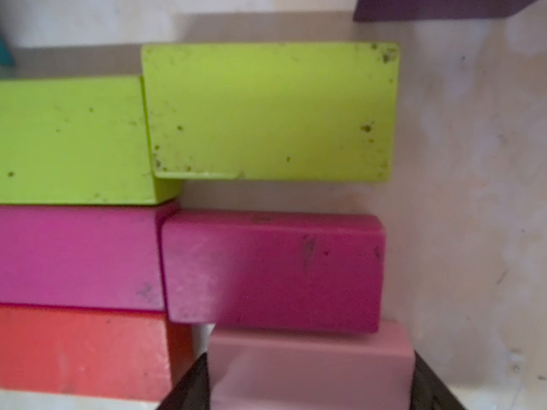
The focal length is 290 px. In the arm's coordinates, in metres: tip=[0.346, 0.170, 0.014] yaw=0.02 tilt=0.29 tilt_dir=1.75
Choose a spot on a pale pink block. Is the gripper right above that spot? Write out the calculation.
Pale pink block: at (330, 384)
Spot straight below the gripper: (300, 373)
Error right in the picture: about 0.009 m
Error up in the picture: about 0.008 m, after correcting for the viewing angle (in raw pixels, the point is below the landing spot)
Picture right, in the arm's axes = (cos(yaw), sin(yaw)) = (cos(0.02), sin(0.02)) = (1.000, 0.020)
Picture up, in the arm's axes = (-sin(yaw), cos(yaw)) = (-0.020, 1.000)
Move = error right * picture right + error up * picture up = 0.009 * (1.000, 0.020) + 0.008 * (-0.020, 1.000) = (0.009, 0.008) m
Goal = tip + move = (0.346, 0.170) + (0.009, 0.008) = (0.355, 0.178) m
Length of the move = sqrt(0.009^2 + 0.008^2) = 0.012 m
Lined up (within 0.02 m)? 0.012 < 0.02, so yes
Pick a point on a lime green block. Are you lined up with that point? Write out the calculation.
Lime green block: at (259, 111)
Spot straight below the gripper: (300, 373)
Error right in the picture: about -0.010 m
Error up in the picture: about 0.077 m
Picture right, in the arm's axes = (cos(yaw), sin(yaw)) = (cos(0.02), sin(0.02)) = (1.000, 0.020)
Picture up, in the arm's axes = (-sin(yaw), cos(yaw)) = (-0.020, 1.000)
Move = error right * picture right + error up * picture up = -0.010 * (1.000, 0.020) + 0.077 * (-0.020, 1.000) = (-0.012, 0.077) m
Goal = tip + move = (0.346, 0.170) + (-0.012, 0.077) = (0.334, 0.247) m
Length of the move = sqrt((-0.012)^2 + 0.077^2) = 0.078 m
Lined up (within 0.02 m)? 0.078 >= 0.02, so no
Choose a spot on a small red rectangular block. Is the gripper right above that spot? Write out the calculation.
Small red rectangular block: at (62, 350)
Spot straight below the gripper: (300, 373)
Error right in the picture: about -0.074 m
Error up in the picture: about 0.011 m
Picture right, in the arm's axes = (cos(yaw), sin(yaw)) = (cos(0.02), sin(0.02)) = (1.000, 0.020)
Picture up, in the arm's axes = (-sin(yaw), cos(yaw)) = (-0.020, 1.000)
Move = error right * picture right + error up * picture up = -0.074 * (1.000, 0.020) + 0.011 * (-0.020, 1.000) = (-0.074, 0.010) m
Goal = tip + move = (0.346, 0.170) + (-0.074, 0.010) = (0.272, 0.180) m
Length of the move = sqrt((-0.074)^2 + 0.010^2) = 0.075 m
Lined up (within 0.02 m)? 0.075 >= 0.02, so no
